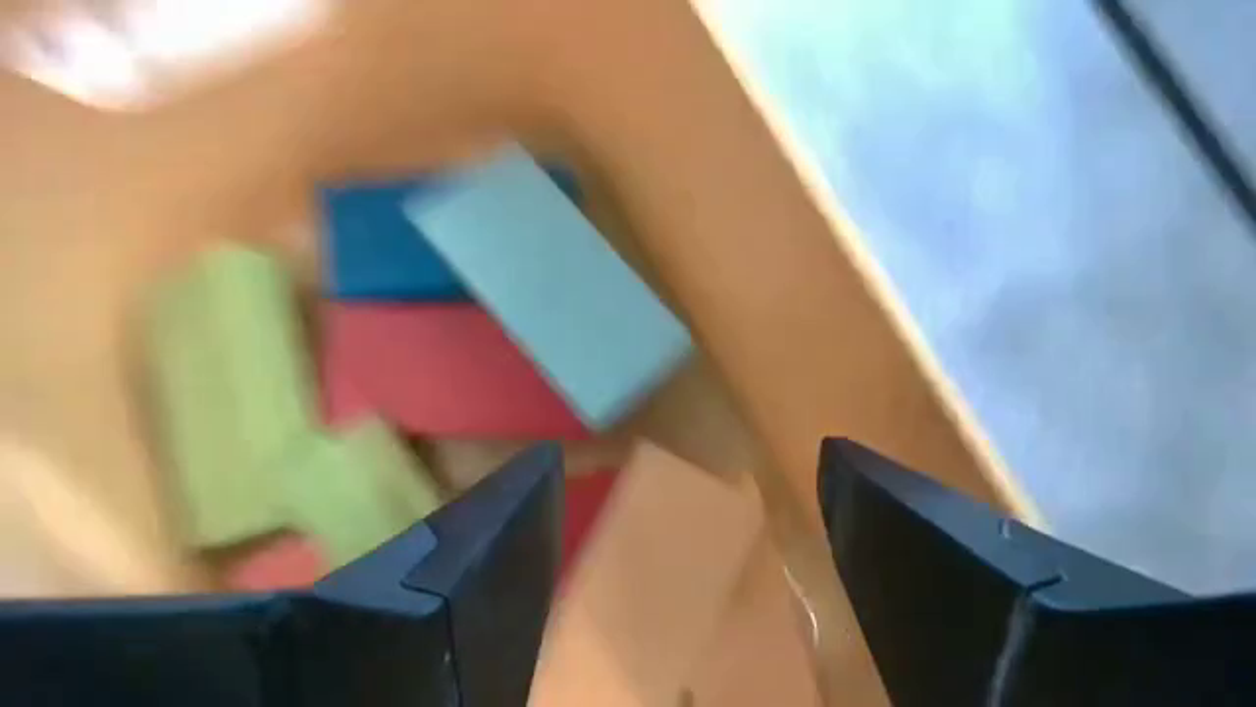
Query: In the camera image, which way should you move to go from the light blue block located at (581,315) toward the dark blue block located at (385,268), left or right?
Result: left
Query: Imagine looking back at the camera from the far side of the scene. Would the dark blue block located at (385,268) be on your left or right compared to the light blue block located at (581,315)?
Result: right
